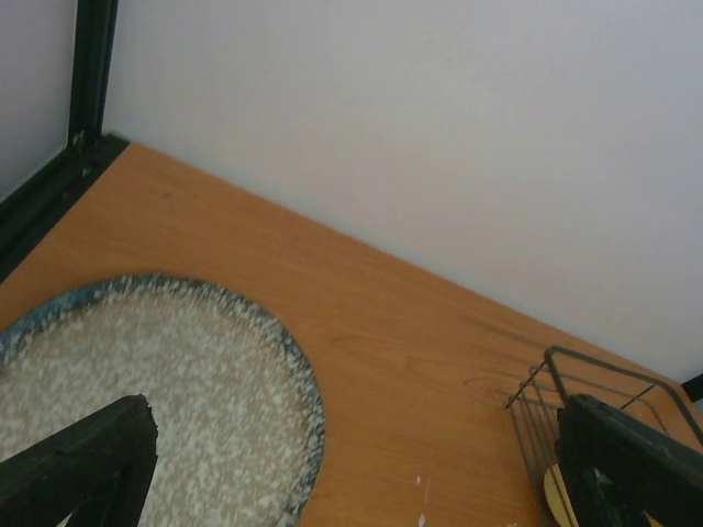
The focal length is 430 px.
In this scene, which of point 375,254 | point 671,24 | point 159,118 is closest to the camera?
point 671,24

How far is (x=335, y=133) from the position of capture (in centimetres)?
56.4

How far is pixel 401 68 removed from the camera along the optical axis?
0.51m

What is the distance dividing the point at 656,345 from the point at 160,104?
0.95m

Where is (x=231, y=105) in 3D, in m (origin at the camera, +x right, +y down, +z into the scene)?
(-0.149, -0.203, 0.546)

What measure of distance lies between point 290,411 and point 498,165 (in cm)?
41.7

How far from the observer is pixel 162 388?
365mm

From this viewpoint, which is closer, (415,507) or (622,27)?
(415,507)

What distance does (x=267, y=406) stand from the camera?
1.312ft

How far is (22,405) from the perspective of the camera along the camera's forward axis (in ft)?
1.01

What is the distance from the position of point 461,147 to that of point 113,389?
1.582ft

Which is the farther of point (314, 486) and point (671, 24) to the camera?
point (671, 24)

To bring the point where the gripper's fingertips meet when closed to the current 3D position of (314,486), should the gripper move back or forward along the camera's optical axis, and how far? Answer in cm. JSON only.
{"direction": "forward", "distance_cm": 26.1}

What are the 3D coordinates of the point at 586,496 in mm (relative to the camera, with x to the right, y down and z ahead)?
(46, 45, 83)

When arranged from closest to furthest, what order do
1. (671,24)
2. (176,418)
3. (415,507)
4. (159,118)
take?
(176,418), (415,507), (671,24), (159,118)

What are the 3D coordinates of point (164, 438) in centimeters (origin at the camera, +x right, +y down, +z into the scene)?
(-14.7, 13.9, 34.0)

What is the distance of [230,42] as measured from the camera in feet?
1.63

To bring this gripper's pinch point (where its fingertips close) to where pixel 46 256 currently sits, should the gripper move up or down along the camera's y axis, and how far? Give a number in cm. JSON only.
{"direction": "up", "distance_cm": 4.3}

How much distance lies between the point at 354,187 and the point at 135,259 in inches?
11.99

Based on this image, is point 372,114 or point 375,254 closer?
point 372,114

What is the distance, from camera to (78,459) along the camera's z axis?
0.07m

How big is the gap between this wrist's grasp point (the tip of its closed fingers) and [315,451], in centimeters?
31.6

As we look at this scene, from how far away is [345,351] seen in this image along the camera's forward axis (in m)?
0.50

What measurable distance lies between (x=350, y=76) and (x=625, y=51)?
31.4 cm

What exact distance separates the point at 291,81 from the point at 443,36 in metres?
0.18

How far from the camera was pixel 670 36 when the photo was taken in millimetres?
473

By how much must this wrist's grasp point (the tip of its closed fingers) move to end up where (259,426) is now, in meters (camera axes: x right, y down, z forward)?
(-0.081, 0.110, 0.289)
